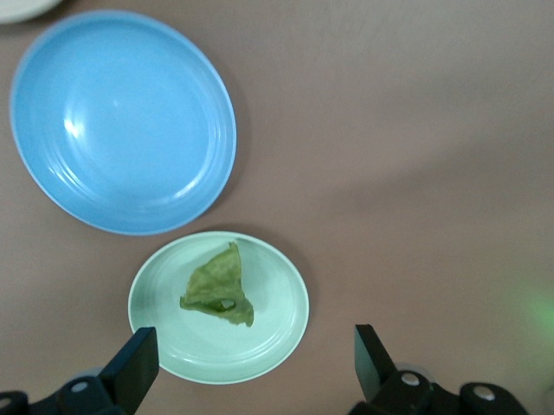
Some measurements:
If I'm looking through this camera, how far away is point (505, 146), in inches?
Roughly 14.1 inches.

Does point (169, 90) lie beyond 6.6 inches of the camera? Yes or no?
Yes.

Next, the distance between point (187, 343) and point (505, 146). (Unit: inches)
Roughly 16.7 inches.

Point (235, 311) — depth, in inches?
Roughly 13.4 inches.

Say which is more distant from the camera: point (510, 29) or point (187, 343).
Point (187, 343).

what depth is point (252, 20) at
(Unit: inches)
Roughly 12.0 inches.

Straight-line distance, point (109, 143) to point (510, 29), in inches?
Roughly 15.9 inches.

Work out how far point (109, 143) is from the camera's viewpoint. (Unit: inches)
Roughly 12.7 inches.

